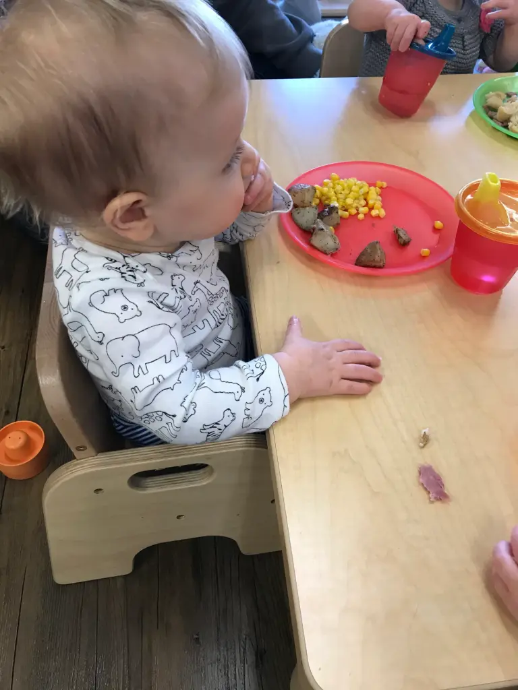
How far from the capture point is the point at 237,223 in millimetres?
734

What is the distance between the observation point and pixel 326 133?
900 millimetres

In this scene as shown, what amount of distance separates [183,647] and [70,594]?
25cm

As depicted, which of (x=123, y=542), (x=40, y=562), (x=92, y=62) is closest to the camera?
(x=92, y=62)

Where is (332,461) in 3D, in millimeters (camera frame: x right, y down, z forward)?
(69, 110, 508)

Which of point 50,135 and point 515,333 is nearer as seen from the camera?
point 50,135

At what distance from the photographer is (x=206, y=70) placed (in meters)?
0.47

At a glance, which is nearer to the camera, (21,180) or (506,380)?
(21,180)

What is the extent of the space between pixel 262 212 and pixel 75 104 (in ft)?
1.12

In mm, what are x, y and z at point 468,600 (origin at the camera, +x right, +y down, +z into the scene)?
(169, 206, 433)

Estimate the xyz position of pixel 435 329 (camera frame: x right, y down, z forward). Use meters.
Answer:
(0.21, -0.02, 0.63)

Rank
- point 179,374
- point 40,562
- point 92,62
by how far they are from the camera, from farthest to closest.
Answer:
point 40,562, point 179,374, point 92,62

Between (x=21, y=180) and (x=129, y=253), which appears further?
(x=129, y=253)

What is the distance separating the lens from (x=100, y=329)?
0.54 metres

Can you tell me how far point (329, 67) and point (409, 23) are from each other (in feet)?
1.23

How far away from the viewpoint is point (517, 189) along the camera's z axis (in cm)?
65

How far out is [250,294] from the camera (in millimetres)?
662

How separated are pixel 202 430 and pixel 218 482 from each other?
21 cm

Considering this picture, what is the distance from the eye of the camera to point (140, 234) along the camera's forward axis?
547 millimetres

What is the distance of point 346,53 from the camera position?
119 centimetres

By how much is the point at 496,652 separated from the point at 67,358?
1.57ft

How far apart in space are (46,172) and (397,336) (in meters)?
0.40

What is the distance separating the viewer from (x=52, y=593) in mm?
1053
